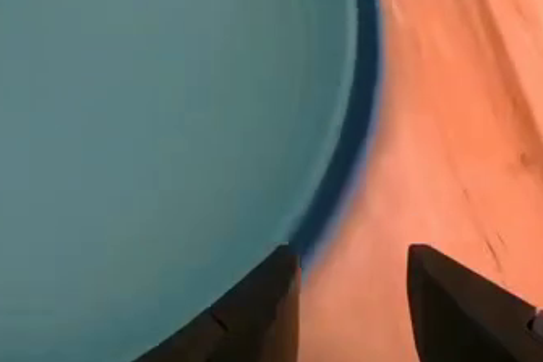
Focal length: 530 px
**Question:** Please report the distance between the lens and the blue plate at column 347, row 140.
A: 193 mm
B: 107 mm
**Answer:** A: 193 mm

